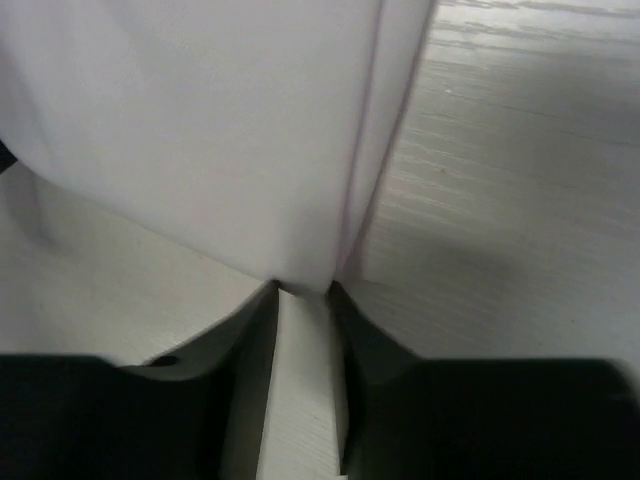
Estimate the distance between the camera and the point at x=308, y=27. (Unit: cm)
Answer:
~11.9 centimetres
Estimate the distance between the camera and the point at x=401, y=280. (Unit: cm)
Answer:
~13.7 centimetres
Estimate the distance between the camera and the point at x=267, y=145. (Unit: cm)
Answer:
~14.3 centimetres
Estimate the distance between the camera and the point at x=253, y=183. (Unit: cm)
Answer:
~15.1 centimetres
Estimate the distance between the camera and the point at x=298, y=309. (Unit: cm)
Answer:
~16.5 centimetres
Estimate the distance between the camera and the point at x=21, y=212. (Unit: cm)
Answer:
~24.2 centimetres
